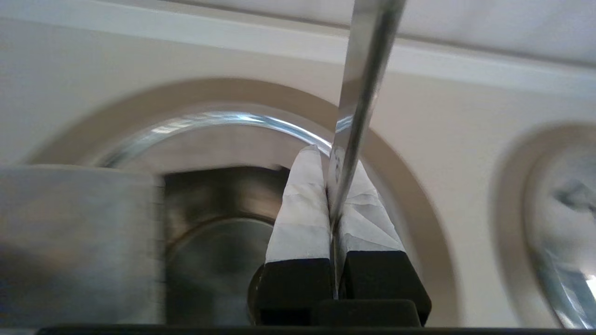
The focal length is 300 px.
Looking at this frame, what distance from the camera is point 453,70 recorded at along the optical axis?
0.300m

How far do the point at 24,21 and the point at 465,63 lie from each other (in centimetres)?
40.0

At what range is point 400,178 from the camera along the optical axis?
0.241 metres

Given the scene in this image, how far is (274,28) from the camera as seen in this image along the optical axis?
10.46 inches

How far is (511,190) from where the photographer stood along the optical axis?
0.838ft

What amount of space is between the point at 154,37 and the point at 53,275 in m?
0.205

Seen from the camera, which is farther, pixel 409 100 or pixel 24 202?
pixel 409 100

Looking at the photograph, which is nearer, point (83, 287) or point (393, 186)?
point (83, 287)

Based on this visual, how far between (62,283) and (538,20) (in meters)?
0.435

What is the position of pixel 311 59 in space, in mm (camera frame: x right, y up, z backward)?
(12, 106, -285)

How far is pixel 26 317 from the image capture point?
0.152 meters

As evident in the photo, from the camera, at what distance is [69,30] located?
257 millimetres

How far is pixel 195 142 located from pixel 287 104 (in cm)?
8.1

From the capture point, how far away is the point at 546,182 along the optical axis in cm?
26.4

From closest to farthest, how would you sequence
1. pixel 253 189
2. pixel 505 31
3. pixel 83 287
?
pixel 83 287, pixel 253 189, pixel 505 31

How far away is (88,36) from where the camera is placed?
257mm

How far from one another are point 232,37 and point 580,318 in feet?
1.141

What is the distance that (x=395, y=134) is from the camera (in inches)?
10.35

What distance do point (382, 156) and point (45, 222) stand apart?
0.231 meters

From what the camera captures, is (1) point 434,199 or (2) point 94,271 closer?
(2) point 94,271

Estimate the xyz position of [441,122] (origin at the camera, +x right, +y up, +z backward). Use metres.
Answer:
(0.133, 0.046, -0.278)

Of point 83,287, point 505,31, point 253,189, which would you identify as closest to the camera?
point 83,287

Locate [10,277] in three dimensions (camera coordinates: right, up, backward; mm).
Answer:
(-151, -56, -157)
